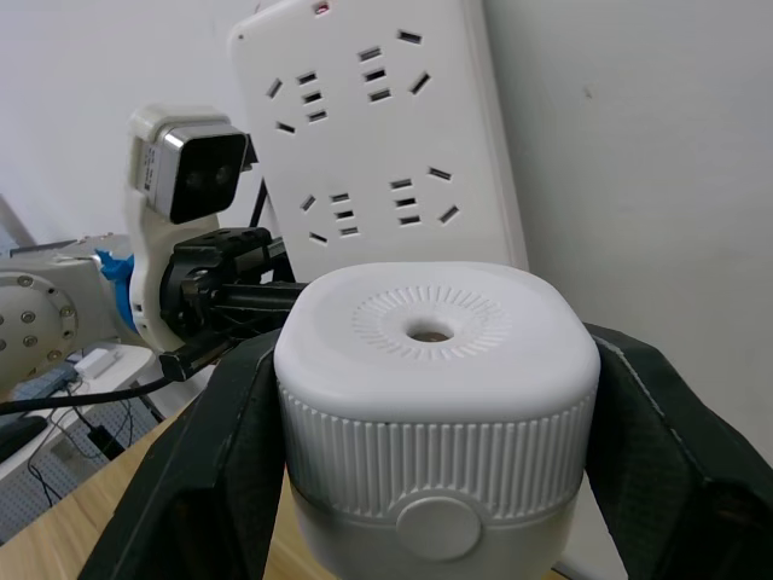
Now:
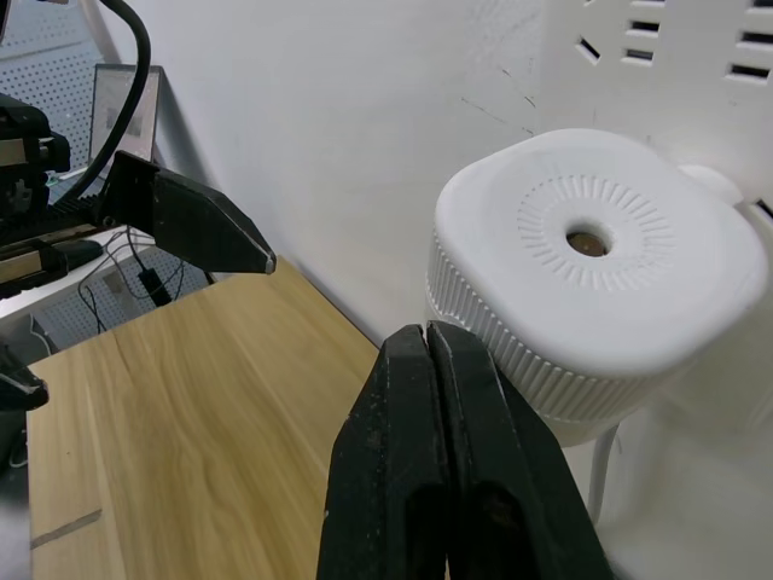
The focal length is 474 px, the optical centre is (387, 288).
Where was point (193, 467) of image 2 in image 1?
out of view
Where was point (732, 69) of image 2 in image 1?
[401, 221]
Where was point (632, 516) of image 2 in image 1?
hidden
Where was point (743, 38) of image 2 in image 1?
[397, 204]
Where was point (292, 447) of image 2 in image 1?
hidden
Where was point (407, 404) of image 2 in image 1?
on the gripper
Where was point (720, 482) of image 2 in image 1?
hidden
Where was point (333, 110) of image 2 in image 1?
hidden
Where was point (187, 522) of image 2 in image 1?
out of view
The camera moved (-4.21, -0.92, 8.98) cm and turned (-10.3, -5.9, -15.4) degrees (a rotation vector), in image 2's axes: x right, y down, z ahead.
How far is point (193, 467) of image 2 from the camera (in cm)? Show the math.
In image 1: out of view, so can't triangulate
Depth by eye ≈ 36.6 cm
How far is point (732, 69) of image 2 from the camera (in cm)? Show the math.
In image 1: (401, 221)
Lens distortion: small
Corrected for the turn = (401, 221) rotated by (10.3, 5.9, 15.4) degrees = (481, 144)
Disparity in x = 481 - 732 = -251 px
Pixels from centre = 481 - 387 = 94 px
Depth = (focal length × move right - pixels from centre × move ahead) / disparity = (474 × (-4.21) - 94 × 8.98) / (-251) = (-1995.54 - 844.12) / (-251) = -2839.66 / (-251) = 11.3 cm
